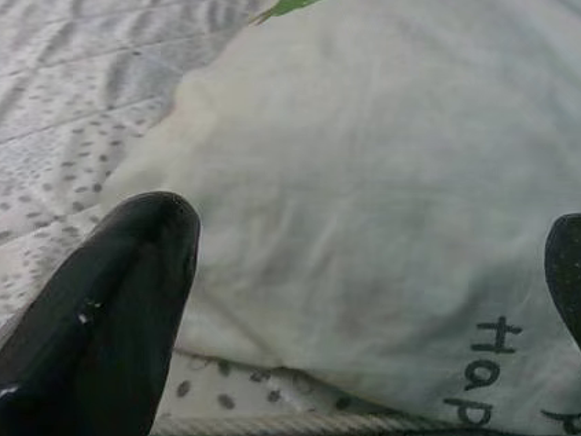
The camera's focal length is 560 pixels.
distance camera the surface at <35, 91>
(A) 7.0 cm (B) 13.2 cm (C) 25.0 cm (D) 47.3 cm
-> D
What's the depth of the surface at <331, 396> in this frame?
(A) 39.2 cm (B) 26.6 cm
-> B
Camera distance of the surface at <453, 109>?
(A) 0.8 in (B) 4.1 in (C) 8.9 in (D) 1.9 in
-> C
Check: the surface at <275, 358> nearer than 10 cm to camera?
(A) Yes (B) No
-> B
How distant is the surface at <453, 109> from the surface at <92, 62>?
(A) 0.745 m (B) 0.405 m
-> B
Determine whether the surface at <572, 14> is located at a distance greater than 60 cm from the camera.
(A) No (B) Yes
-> A
